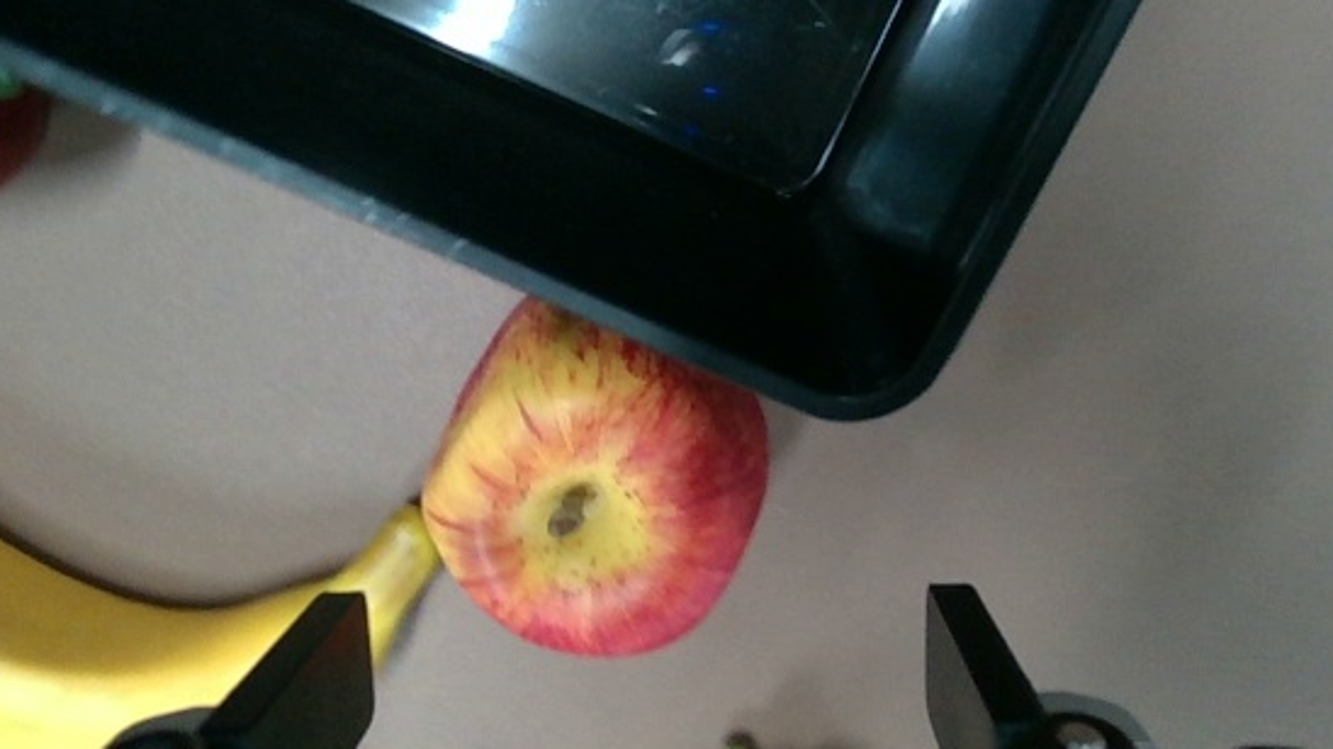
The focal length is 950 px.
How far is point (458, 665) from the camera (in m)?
0.254
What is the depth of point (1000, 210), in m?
0.120
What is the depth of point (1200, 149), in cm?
21.7
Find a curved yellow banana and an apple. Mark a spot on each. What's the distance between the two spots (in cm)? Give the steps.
Curved yellow banana: pixel (49, 662), depth ≈ 22.3 cm
Apple: pixel (594, 485), depth ≈ 17.4 cm
Difference in the image plane ≈ 14.7 cm
Depth difference = 22.3 - 17.4 = 4.9 cm
Total distance = √(difference in the image plane² + depth difference²) = √(14.7² + 4.9²) = 15.5 cm
